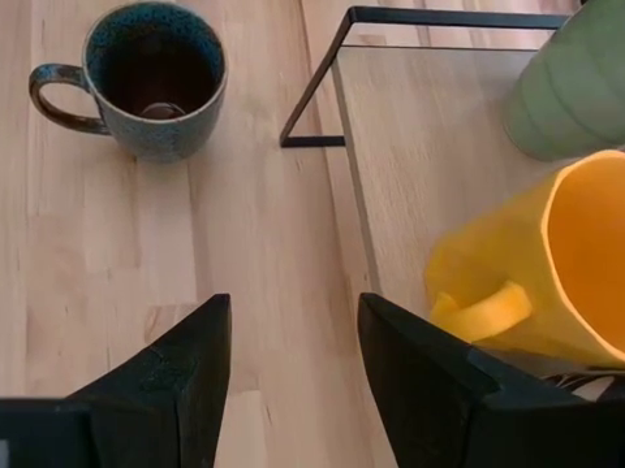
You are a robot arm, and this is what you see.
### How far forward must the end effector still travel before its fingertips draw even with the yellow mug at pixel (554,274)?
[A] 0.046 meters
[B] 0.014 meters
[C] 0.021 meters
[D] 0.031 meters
A

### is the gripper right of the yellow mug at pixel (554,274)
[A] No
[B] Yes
A

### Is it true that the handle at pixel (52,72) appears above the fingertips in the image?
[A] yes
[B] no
A

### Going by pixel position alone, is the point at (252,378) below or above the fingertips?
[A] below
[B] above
A

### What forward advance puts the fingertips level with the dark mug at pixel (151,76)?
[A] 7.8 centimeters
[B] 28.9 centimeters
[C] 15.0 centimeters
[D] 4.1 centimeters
B

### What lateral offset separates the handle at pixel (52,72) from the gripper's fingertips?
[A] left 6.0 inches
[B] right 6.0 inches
A

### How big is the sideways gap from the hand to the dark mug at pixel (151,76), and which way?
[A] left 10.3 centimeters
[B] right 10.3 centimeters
A

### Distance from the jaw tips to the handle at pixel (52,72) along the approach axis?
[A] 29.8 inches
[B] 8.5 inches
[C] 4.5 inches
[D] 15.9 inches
B

